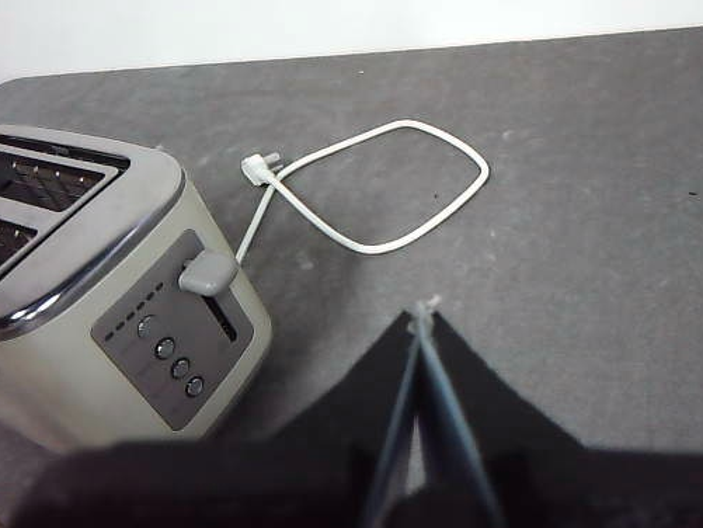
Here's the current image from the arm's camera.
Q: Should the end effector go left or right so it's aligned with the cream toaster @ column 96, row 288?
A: From the hand's current position, the cream toaster @ column 96, row 288 is to the left.
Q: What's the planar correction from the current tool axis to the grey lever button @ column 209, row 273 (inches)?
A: In the gripper's frame, pointing the fingers straight at the grey lever button @ column 209, row 273 calls for a shift of 5.2 in left and 4.2 in down.
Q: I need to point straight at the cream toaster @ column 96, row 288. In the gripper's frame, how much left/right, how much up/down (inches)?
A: To center the cream toaster @ column 96, row 288 on the tool axis, the gripper moves 7.0 in left and 3.7 in down.
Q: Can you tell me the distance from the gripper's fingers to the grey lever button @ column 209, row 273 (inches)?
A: The distance from the fingertips to the grey lever button @ column 209, row 273 is 11.1 in.
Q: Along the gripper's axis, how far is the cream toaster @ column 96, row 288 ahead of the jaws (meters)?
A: The forward distance from the fingertips along the approach axis to the cream toaster @ column 96, row 288 is 0.184 m.
